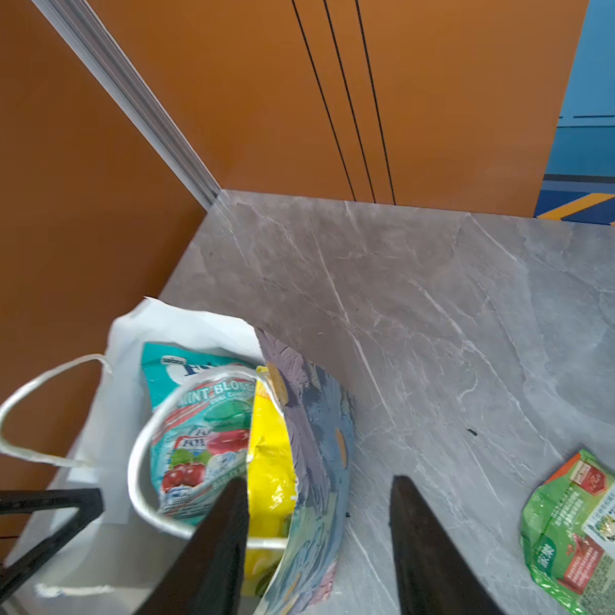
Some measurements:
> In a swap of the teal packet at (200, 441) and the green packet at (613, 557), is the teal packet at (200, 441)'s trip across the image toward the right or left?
Right.
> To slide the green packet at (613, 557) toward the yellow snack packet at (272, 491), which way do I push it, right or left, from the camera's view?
Left.
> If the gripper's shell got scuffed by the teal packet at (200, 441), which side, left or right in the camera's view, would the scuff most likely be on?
Left.
